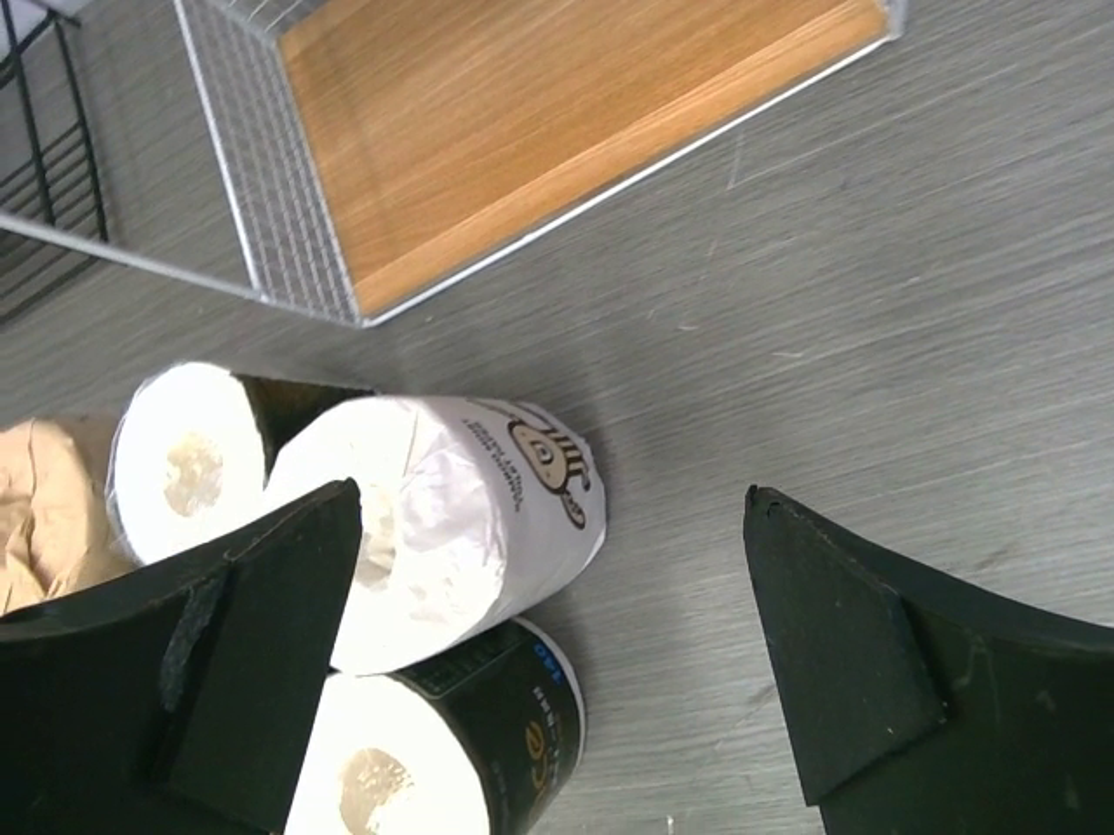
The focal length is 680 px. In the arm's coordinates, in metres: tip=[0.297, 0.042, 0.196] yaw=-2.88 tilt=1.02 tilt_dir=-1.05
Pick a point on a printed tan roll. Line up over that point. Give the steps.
Printed tan roll: pixel (481, 491)
Going straight down, the gripper lands at: (705, 487)
Error right in the image ≈ -0.054 m
Error up in the image ≈ 0.000 m
Image right, in the arm's axes = (cos(yaw), sin(yaw)) = (cos(-2.88), sin(-2.88)) = (-0.966, -0.259)
Image up, in the arm's axes = (-sin(yaw), cos(yaw)) = (0.259, -0.966)
Move = error right × image right + error up × image up = -0.054 × (-0.966, -0.259) + 0.000 × (0.259, -0.966) = (0.052, 0.014) m
Goal = tip + move = (0.297, 0.042) + (0.052, 0.014) = (0.349, 0.056) m
Distance to move = √(0.052² + 0.014²) = 0.054 m
Lined up before the move (within 0.02 m)? 0.054 ≥ 0.02, so no
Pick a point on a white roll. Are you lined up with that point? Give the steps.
White roll: pixel (187, 456)
Going straight down, the gripper lands at: (705, 487)
Error right in the image ≈ -0.204 m
Error up in the image ≈ 0.012 m
Image right, in the arm's axes = (cos(yaw), sin(yaw)) = (cos(-2.88), sin(-2.88)) = (-0.966, -0.259)
Image up, in the arm's axes = (-sin(yaw), cos(yaw)) = (0.259, -0.966)
Move = error right × image right + error up × image up = -0.204 × (-0.966, -0.259) + 0.012 × (0.259, -0.966) = (0.200, 0.041) m
Goal = tip + move = (0.297, 0.042) + (0.200, 0.041) = (0.497, 0.083) m
Distance to move = √(0.200² + 0.041²) = 0.204 m
Lined up (within 0.02 m)? 0.204 ≥ 0.02, so no
